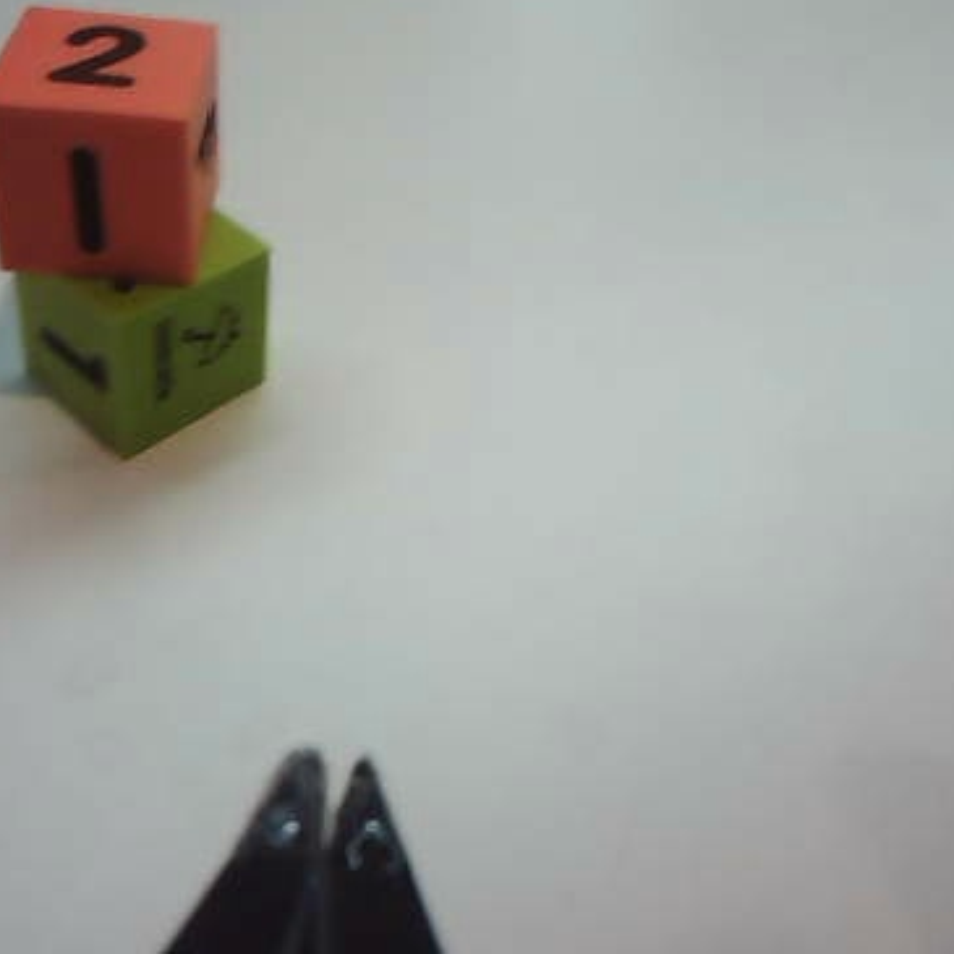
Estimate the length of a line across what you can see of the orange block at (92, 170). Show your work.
Real size ~ 7.1 cm
Edge pixels: (84, 276), (106, 13)
Apparent size = sqrt((106 - 84)**2 + (276 - 13)**2) = 264 px
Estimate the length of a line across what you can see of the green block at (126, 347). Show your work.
Real size ~ 7.0 cm
Edge pixels: (36, 375), (266, 305)
Apparent size = sqrt((266 - 36)**2 + (375 - 305)**2) = 240 px
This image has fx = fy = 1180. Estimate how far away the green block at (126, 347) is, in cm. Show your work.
Depth = focal length * real size / apparent size = 1180 * 7.0 / 240 = 34.4 cm
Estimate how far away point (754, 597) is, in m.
0.322
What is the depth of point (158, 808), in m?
0.258
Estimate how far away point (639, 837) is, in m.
0.266
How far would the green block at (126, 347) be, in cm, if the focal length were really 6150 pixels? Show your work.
Depth = focal length * real size / apparent size = 6150 * 7.0 / 240 = 179.4 cm
